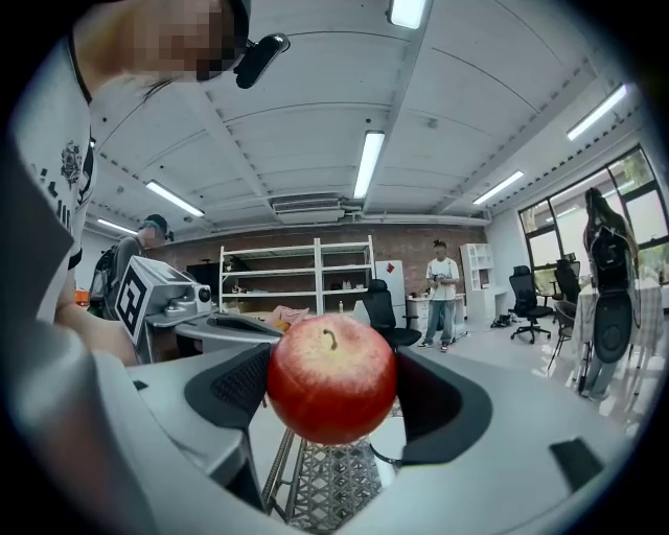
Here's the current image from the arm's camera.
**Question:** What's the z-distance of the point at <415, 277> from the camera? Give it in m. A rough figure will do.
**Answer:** 3.05

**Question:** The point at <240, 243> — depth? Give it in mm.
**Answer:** 3032

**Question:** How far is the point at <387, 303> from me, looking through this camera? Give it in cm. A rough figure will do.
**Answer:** 198

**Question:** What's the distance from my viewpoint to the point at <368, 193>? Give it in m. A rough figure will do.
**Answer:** 2.38

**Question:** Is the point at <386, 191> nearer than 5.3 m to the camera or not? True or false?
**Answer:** true

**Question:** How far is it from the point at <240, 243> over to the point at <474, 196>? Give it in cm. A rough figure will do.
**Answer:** 498

